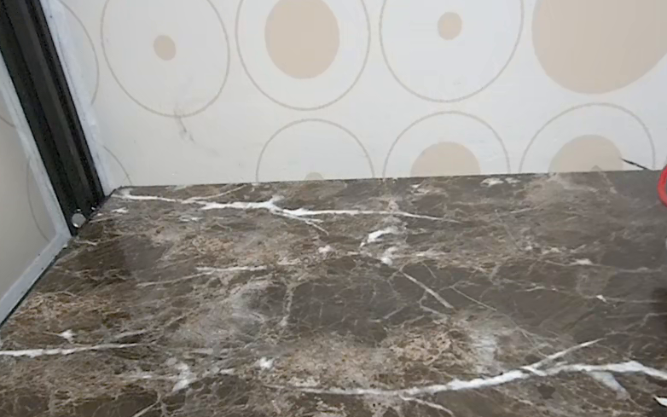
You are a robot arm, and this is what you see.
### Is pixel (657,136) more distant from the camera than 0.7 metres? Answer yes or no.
No.

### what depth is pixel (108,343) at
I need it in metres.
0.318

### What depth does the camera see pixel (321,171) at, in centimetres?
50.4

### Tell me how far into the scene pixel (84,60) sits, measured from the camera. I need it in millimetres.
484

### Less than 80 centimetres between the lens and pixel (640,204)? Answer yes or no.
Yes.

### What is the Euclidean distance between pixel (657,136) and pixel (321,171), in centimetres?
26.8

